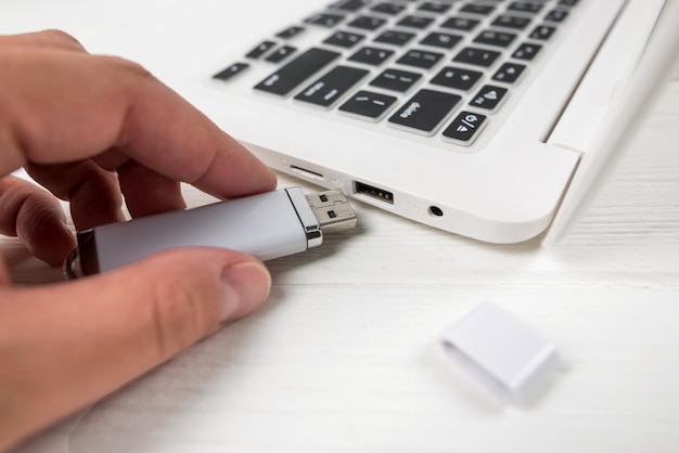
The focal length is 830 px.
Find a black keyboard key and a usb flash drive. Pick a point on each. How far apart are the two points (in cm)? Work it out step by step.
Black keyboard key: at (296, 72), depth: about 24.4 cm
Usb flash drive: at (218, 229), depth: about 18.3 cm
Gap in the image plane: about 4.8 cm
Depth gap = 24.4 - 18.3 = 6.1 cm
Straight-line distance = sqrt(gap in the image plane^2 + depth gap^2) = sqrt(4.8^2 + 6.1^2) = 7.8 cm
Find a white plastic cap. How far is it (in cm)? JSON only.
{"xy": [502, 353], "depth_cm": 16.2}
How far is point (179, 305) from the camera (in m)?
0.157
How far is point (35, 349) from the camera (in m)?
0.142
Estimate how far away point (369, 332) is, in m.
0.175
